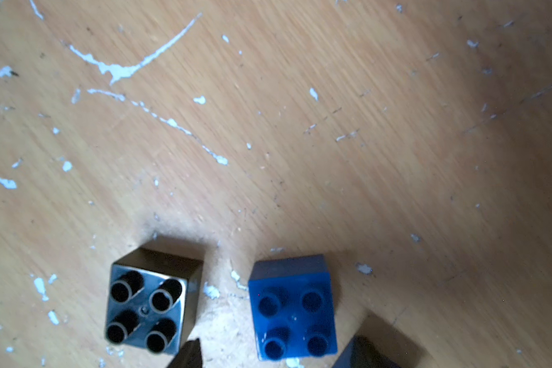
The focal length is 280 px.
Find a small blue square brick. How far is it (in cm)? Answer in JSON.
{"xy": [287, 284], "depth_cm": 10.5}
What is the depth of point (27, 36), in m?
0.117
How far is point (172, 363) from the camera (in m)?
0.083
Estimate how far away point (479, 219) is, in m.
0.115
